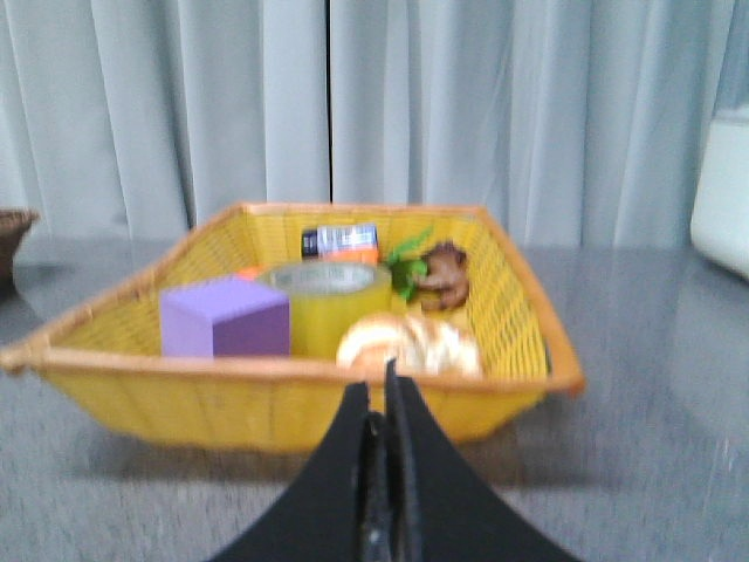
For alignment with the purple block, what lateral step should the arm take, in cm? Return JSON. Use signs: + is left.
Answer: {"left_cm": 9}
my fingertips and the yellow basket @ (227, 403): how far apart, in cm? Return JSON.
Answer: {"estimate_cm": 19}
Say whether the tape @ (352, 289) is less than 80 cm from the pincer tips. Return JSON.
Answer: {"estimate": true}
